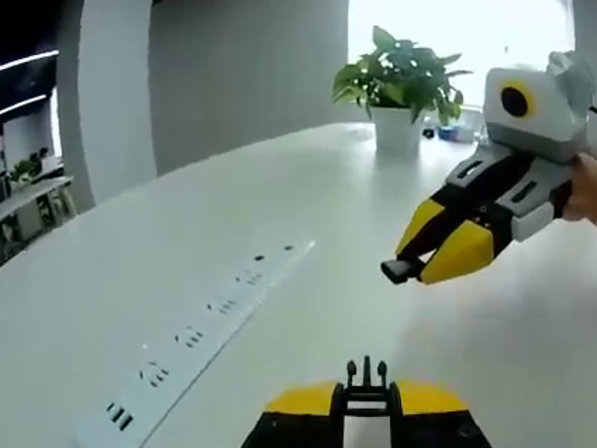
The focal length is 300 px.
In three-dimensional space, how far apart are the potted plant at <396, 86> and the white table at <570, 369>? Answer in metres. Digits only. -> 0.69
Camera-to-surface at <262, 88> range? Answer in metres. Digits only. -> 2.41
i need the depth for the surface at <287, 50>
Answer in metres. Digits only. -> 2.20
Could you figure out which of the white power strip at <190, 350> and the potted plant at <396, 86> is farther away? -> potted plant
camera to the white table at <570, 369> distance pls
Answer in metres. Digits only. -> 0.12
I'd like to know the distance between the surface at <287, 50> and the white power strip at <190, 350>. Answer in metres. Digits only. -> 2.53
